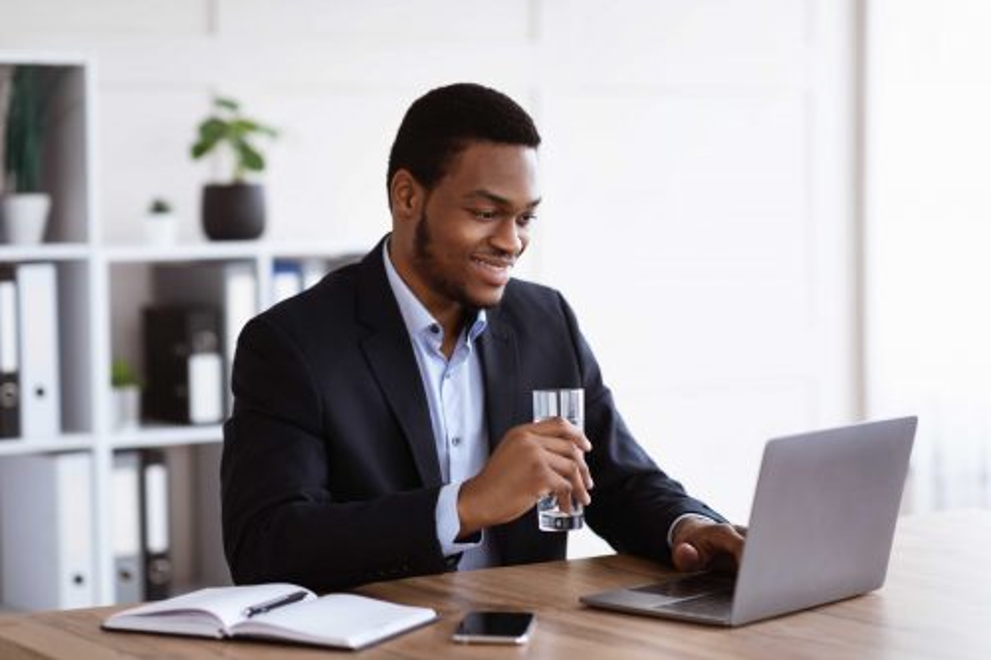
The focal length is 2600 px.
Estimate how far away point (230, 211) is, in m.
6.16
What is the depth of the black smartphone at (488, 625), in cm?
291.8
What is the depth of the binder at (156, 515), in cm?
604.1
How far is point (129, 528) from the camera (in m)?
5.99
